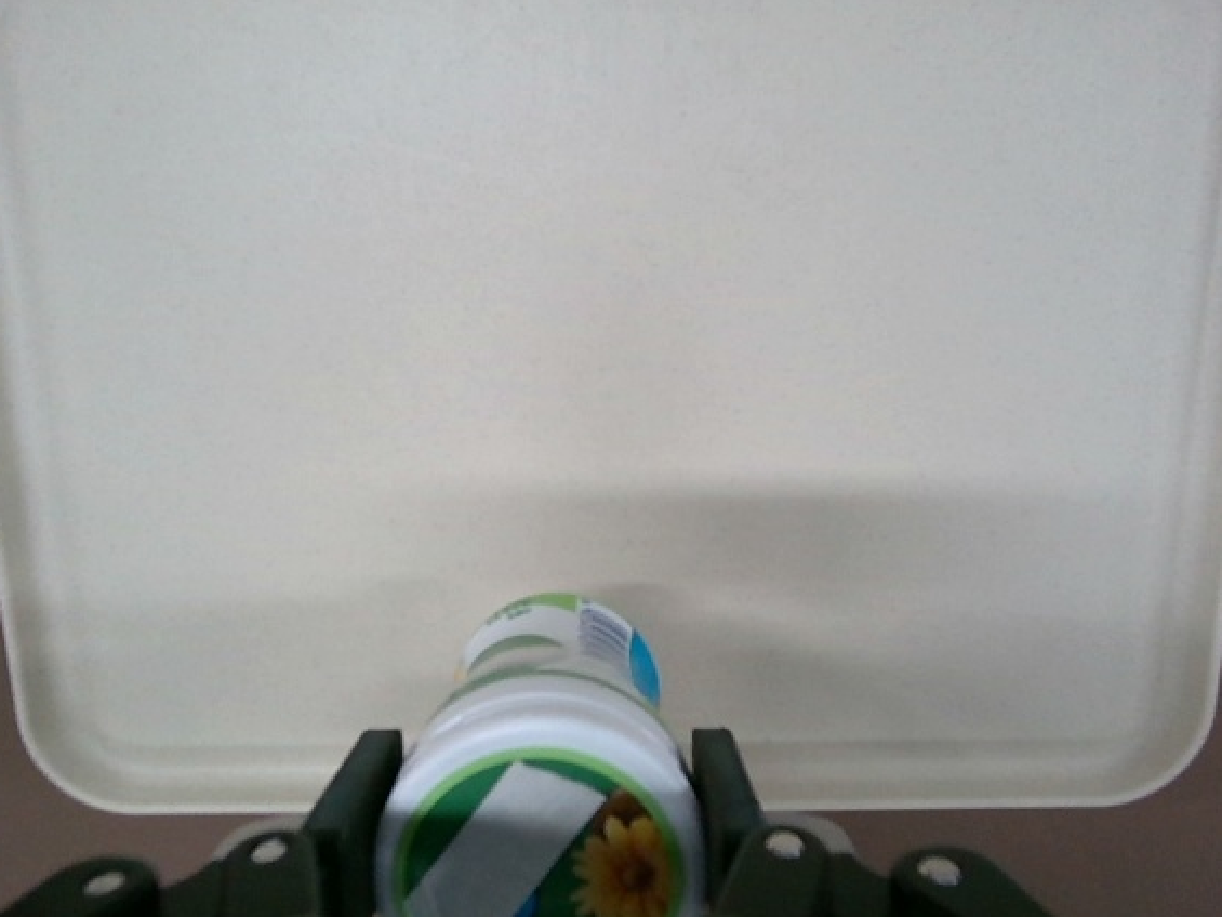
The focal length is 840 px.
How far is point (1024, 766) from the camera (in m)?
0.28
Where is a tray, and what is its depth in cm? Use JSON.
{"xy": [593, 277], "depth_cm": 25.1}
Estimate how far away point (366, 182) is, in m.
0.25
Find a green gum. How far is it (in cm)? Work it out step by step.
Pixel: (541, 848)
Endpoints: (392, 792), (691, 792)
Apparent span = 691 − 392 = 299 px
Real span ≈ 4.7 cm
Distance from the camera = focal length × real span / apparent span = 840 × 4.7 / 299 = 13.2 cm
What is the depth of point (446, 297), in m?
0.25
